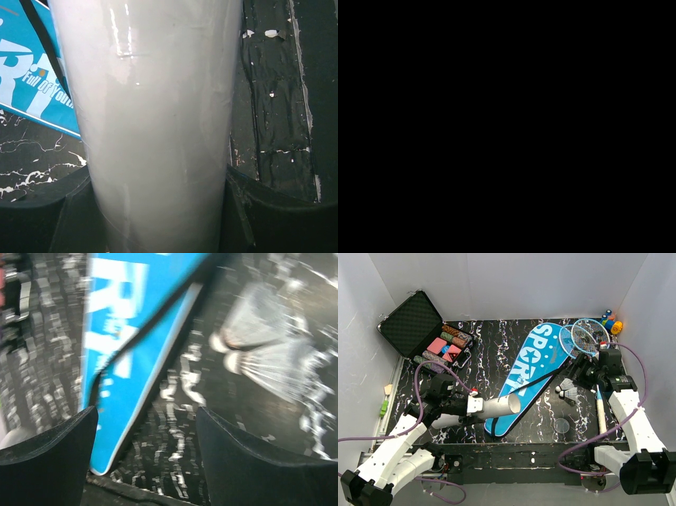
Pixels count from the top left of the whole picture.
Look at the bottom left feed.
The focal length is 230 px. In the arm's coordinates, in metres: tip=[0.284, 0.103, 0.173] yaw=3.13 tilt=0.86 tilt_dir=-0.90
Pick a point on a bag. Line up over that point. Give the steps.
Bag: pixel (125, 358)
Going straight down, the gripper lands at: (228, 373)
Error right in the picture ≈ -0.159 m
Error up in the picture ≈ 0.007 m
Picture right, in the arm's axes = (cos(yaw), sin(yaw)) = (cos(3.13), sin(3.13)) = (-1.000, 0.012)
Picture up, in the arm's axes = (-sin(yaw), cos(yaw)) = (-0.012, -1.000)
Move = error right × picture right + error up × picture up = -0.159 × (-1.000, 0.012) + 0.007 × (-0.012, -1.000) = (0.159, -0.009) m
Target = tip + move = (0.284, 0.103) + (0.159, -0.009) = (0.443, 0.094) m
Length of the move = √(0.159² + (-0.009)²) = 0.159 m
Lined up before the move (within 0.02 m)? 0.159 ≥ 0.02, so no
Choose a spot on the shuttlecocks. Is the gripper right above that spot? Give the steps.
Shuttlecocks: pixel (268, 358)
Going straight down, the gripper lands at: (228, 373)
Error right in the picture ≈ 0.043 m
Error up in the picture ≈ 0.021 m
Picture right, in the arm's axes = (cos(yaw), sin(yaw)) = (cos(3.13), sin(3.13)) = (-1.000, 0.012)
Picture up, in the arm's axes = (-sin(yaw), cos(yaw)) = (-0.012, -1.000)
Move = error right × picture right + error up × picture up = 0.043 × (-1.000, 0.012) + 0.021 × (-0.012, -1.000) = (-0.043, -0.020) m
Target = tip + move = (0.284, 0.103) + (-0.043, -0.020) = (0.241, 0.083) m
Length of the move = √((-0.043)² + (-0.020)²) = 0.047 m
Lined up (within 0.02 m)? 0.047 ≥ 0.02, so no
